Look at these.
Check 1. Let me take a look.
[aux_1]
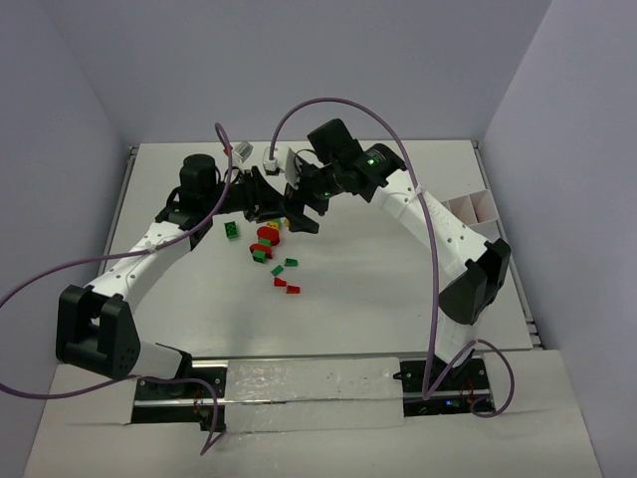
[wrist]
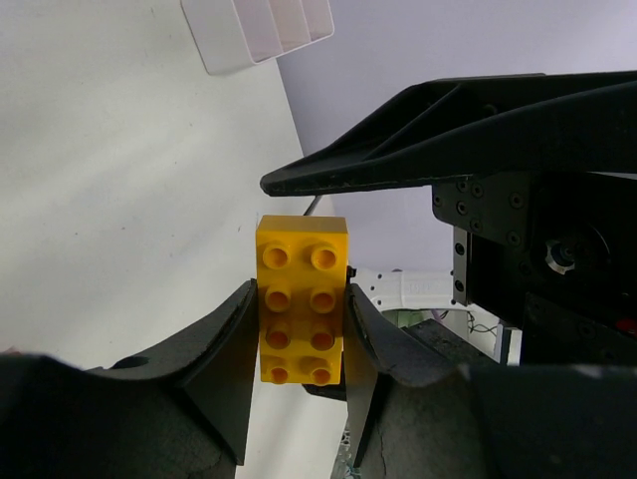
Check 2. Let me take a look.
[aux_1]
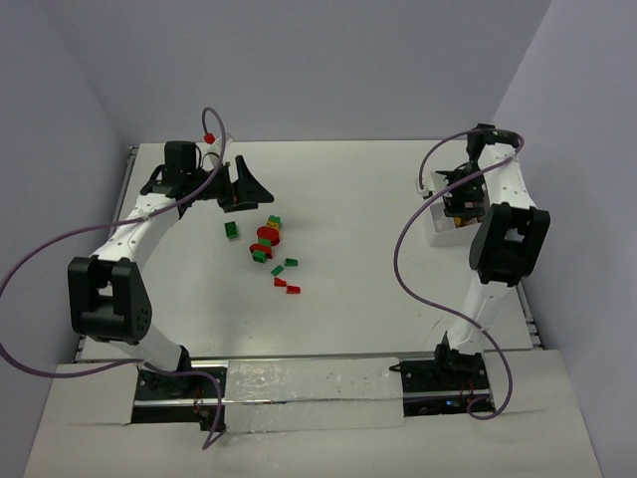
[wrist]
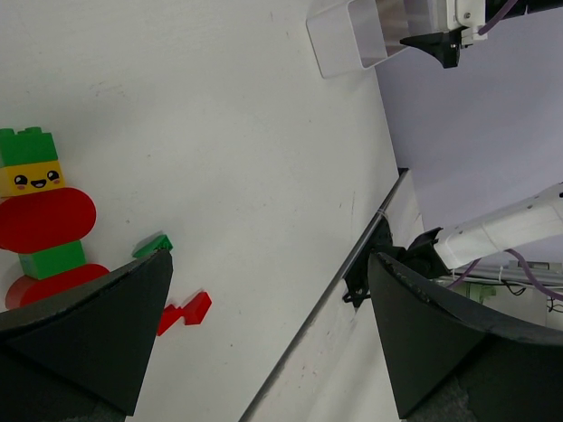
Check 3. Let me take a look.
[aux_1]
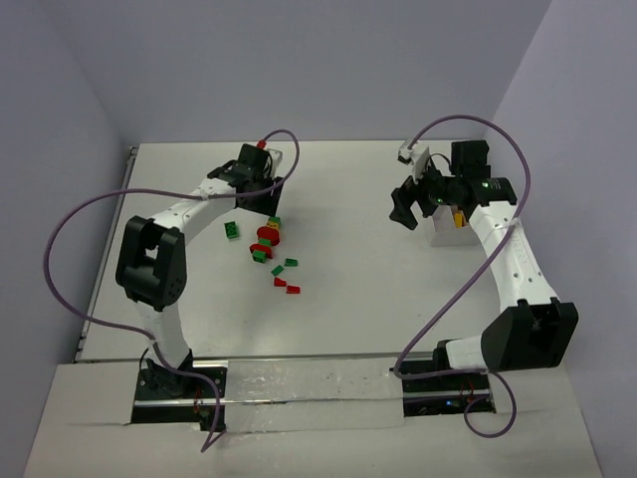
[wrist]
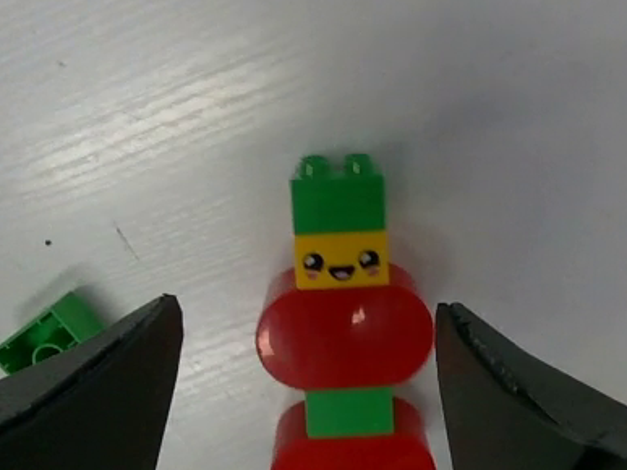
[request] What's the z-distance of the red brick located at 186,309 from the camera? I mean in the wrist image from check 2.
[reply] 35.6 centimetres
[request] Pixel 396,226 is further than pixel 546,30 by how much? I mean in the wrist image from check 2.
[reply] 21.0 centimetres
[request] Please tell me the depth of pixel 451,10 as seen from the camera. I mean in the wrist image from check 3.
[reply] 22.5 centimetres
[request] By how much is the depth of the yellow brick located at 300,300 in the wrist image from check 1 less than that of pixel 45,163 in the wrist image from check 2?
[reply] 9.8 centimetres
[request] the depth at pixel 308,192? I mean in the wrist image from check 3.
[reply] 21.2 centimetres
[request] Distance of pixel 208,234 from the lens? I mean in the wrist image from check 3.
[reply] 24.7 centimetres
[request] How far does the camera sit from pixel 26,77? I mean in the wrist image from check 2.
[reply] 25.4 centimetres
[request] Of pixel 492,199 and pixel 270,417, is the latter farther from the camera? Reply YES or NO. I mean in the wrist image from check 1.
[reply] YES
